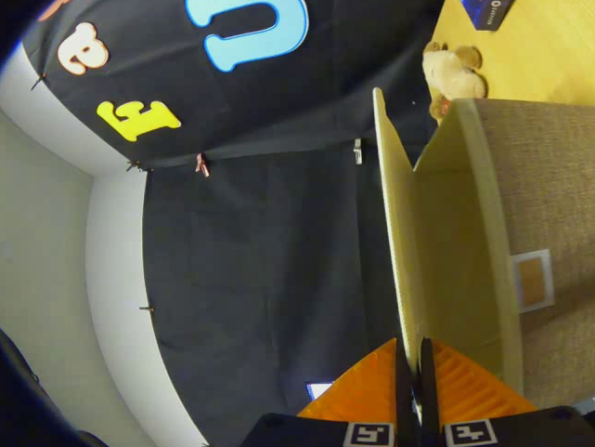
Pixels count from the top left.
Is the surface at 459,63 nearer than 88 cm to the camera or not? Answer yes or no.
Yes
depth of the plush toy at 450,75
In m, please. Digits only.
0.437
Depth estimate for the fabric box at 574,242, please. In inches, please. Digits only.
5.0
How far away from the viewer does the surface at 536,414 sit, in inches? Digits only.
1.9
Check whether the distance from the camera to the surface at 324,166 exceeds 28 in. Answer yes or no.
Yes
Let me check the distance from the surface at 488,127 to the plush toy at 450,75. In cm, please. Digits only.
40.1
